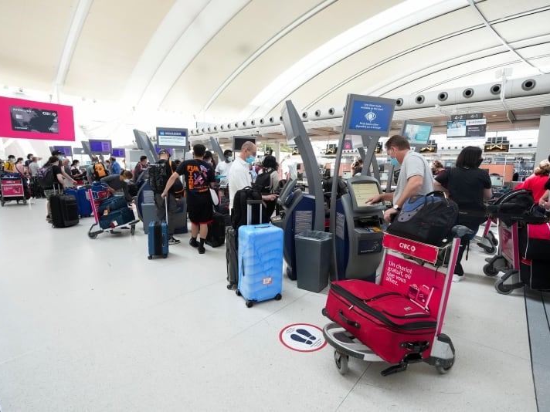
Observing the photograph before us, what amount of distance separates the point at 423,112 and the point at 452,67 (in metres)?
14.2

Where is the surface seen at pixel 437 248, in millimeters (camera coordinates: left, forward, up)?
(-948, 1513, -250)

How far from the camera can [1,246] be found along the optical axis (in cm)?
429

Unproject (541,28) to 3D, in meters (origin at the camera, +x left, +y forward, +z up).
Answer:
(-12.01, 11.54, 8.02)

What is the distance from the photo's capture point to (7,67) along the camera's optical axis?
14.2 m

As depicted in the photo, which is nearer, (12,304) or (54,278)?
(12,304)

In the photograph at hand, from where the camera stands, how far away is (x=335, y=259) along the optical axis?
2826 millimetres

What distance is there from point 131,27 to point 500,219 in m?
16.0

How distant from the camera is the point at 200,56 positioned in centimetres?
1499

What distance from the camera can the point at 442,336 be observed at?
178 cm

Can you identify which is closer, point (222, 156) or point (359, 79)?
point (222, 156)

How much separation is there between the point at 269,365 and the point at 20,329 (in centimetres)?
194

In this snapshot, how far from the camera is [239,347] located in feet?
6.16

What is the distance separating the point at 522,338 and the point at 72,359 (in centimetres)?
323

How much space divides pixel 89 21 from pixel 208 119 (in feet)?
31.0

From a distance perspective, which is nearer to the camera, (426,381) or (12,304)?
(426,381)

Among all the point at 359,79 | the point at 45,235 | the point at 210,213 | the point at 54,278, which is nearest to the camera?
the point at 54,278

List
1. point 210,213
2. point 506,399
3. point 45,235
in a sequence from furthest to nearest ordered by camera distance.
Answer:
point 45,235
point 210,213
point 506,399

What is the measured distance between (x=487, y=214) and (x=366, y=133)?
5.44ft

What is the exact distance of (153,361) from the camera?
1.75m

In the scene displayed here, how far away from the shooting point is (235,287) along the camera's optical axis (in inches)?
111

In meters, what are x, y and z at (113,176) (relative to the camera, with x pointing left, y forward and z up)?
(3.30, 5.62, 0.61)

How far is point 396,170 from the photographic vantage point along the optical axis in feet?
21.0
